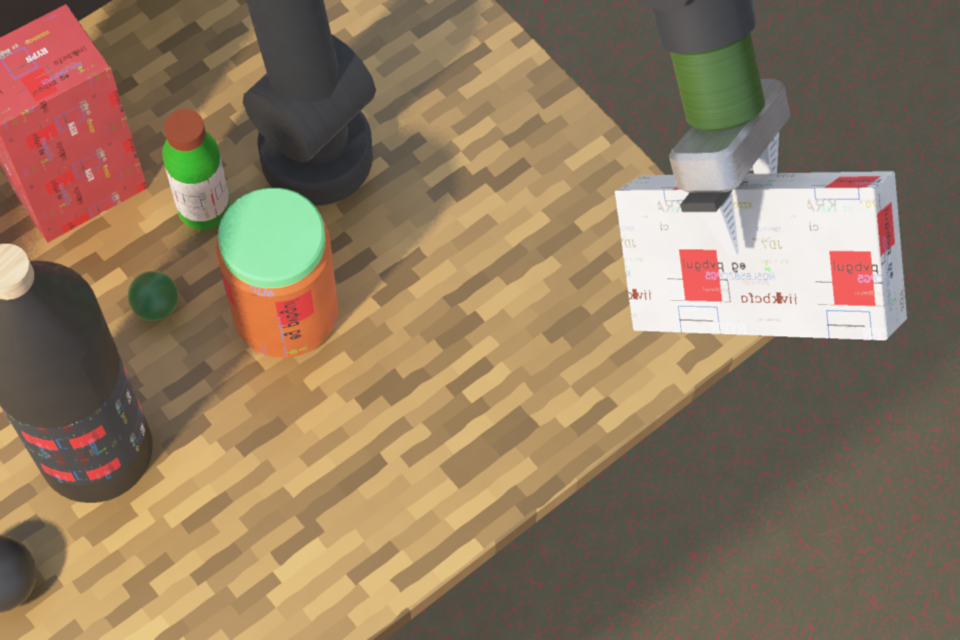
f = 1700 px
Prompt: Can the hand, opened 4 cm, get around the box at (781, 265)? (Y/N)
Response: N

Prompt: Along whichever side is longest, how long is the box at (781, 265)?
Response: 17 cm

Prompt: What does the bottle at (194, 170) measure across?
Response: 4 cm

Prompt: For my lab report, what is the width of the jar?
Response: 8 cm

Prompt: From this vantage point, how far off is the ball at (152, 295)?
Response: 133 cm

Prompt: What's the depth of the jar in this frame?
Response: 123 cm

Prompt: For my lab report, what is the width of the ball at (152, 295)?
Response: 4 cm

